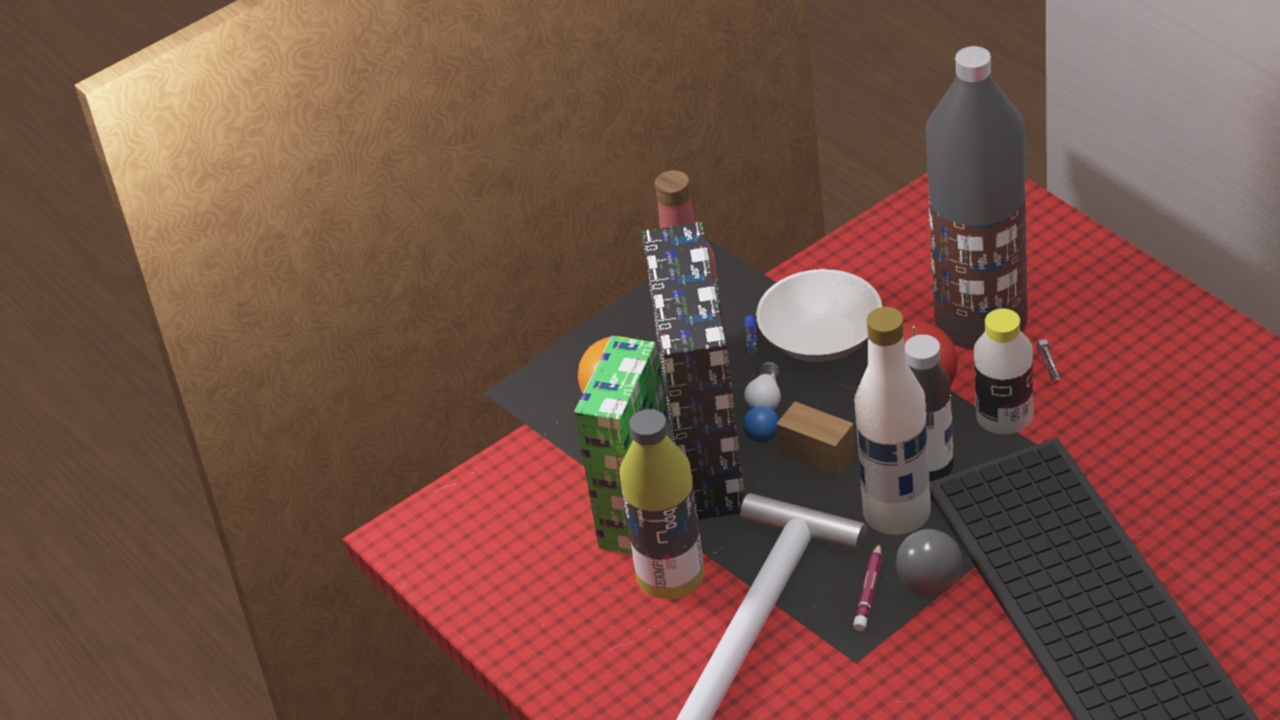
1. Estimate the camera's range to pixel (x=1112, y=675).
2.19 m.
2. The bottle at (x=976, y=202) is how far from the camera?
2.39 m.
3. depth from camera for the bulb at (x=764, y=388)
2.46 m.
4. Is the box at (x=610, y=431) less than 5.5 m away from where the picture was taken? (yes/no)
Yes.
5. Estimate the real-world distance between the bottle at (x=976, y=202) and the battery at (x=751, y=334).
0.28 m.
